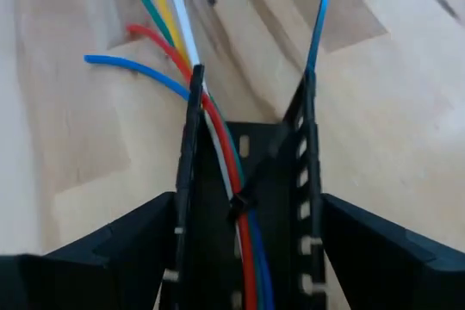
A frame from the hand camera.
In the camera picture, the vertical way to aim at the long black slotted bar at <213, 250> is down.
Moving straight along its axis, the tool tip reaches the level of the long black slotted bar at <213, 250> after one centimetre.
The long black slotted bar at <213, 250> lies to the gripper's left.
